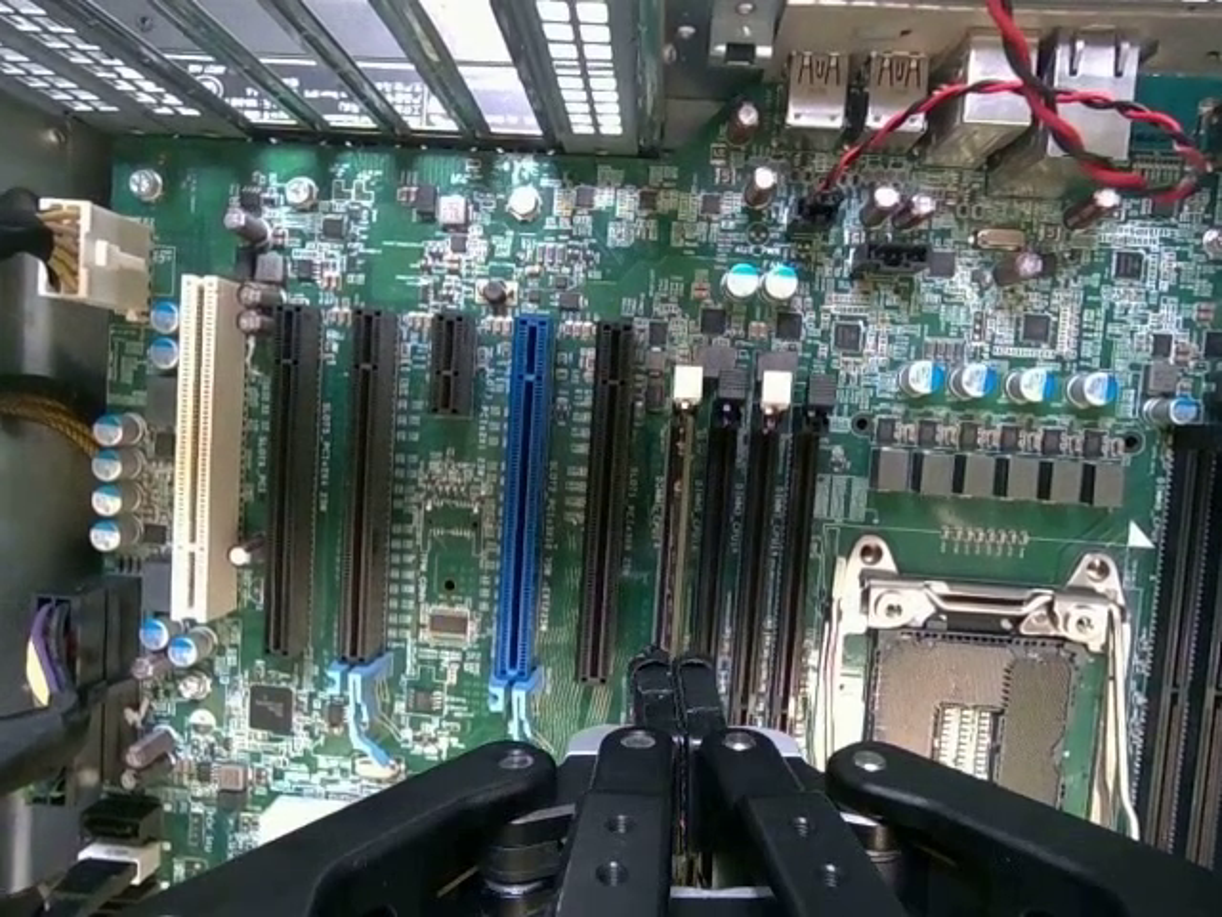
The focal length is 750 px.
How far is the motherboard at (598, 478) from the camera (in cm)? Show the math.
Physical span ≈ 27.1 cm
Edge pixels: (96, 504), (1170, 450)
Span in the image = √((1170 − 96)² + (504 − 450)²) = 1075 px
Depth = focal length × physical span / span in the image = 750 × 27.1 / 1075 = 18.9 cm
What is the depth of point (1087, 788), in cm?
18.9
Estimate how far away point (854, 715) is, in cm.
19.1
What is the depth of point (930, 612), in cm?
18.8
